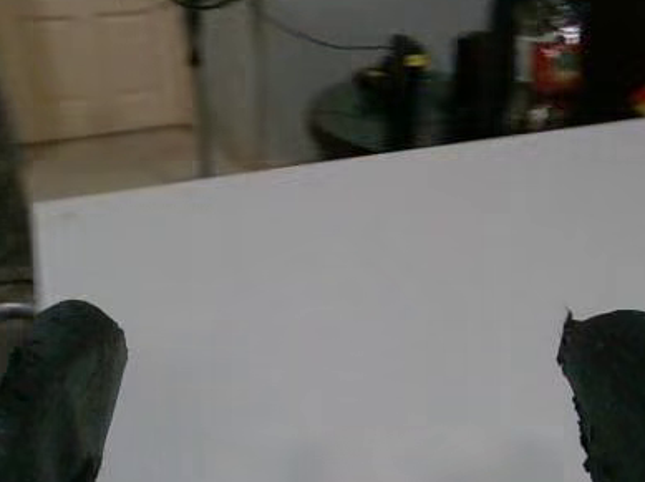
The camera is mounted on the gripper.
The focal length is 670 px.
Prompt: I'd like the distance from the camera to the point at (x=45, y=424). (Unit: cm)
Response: The camera is 7.1 cm from the point at (x=45, y=424).

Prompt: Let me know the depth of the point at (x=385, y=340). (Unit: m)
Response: About 0.343 m from the camera.

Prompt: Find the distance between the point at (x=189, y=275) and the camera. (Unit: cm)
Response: Roughly 40.1 cm from the viewpoint.

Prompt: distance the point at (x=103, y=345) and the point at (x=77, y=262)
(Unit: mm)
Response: Somewhere around 347 mm.

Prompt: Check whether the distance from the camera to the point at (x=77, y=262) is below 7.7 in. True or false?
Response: False

